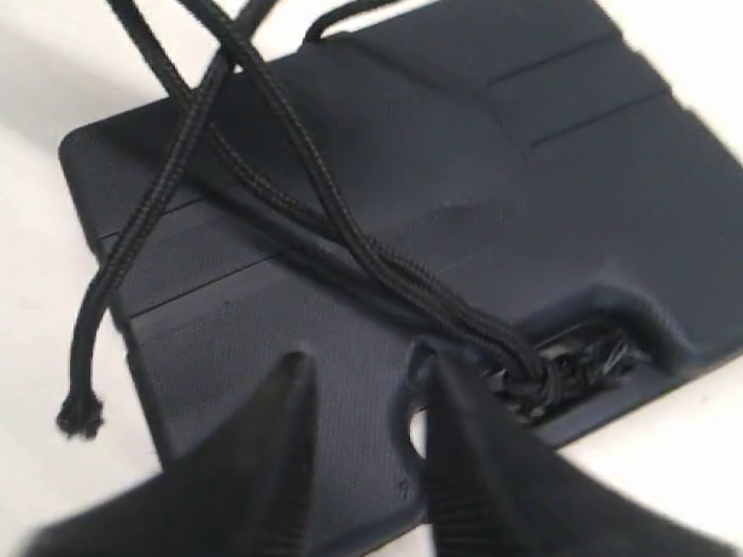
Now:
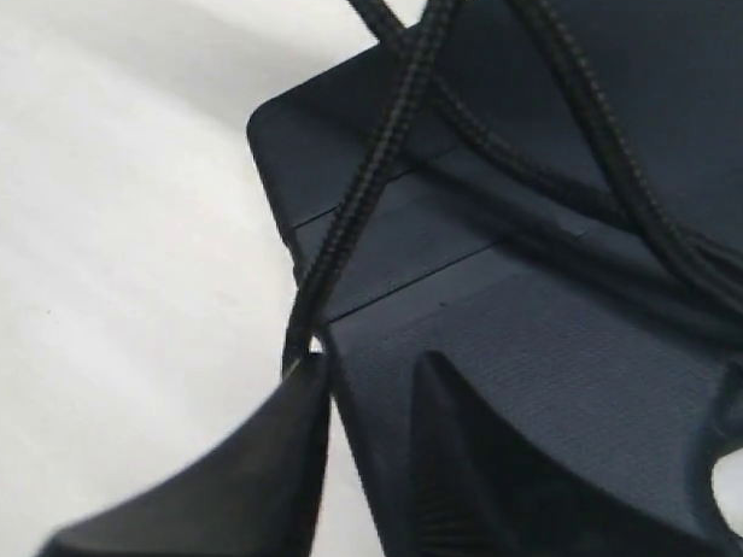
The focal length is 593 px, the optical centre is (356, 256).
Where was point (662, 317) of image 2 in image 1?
[380, 310]
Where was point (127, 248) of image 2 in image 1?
out of view
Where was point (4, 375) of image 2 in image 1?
out of view
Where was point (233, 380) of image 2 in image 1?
[33, 381]
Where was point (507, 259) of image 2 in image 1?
[277, 268]
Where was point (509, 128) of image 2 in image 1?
[284, 169]
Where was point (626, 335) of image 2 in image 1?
[356, 323]
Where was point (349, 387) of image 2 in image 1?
[145, 368]
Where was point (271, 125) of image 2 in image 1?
[83, 149]
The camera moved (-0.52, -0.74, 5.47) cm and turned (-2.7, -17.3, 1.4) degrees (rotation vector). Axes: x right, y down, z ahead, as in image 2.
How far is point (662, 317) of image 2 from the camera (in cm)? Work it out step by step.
In image 1: (380, 310)
Lens distortion: small
Without the rotation = (380, 310) rotated by (2.7, 17.3, -1.4) degrees = (568, 281)
Parallax in x = 568 - 662 = -94 px
Pixels from centre = 568 - 356 = 212 px
Depth = (focal length · move right - pixels from centre · move ahead) / parallax = (593 · (-0.52) - 212 · 5.47) / (-94) = (-308.36 - 1159.64) / (-94) = -1468 / (-94) = 15.6 cm
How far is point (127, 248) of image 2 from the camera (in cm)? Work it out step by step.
In image 1: out of view, so can't triangulate
Estimated depth ≈ 30.9 cm
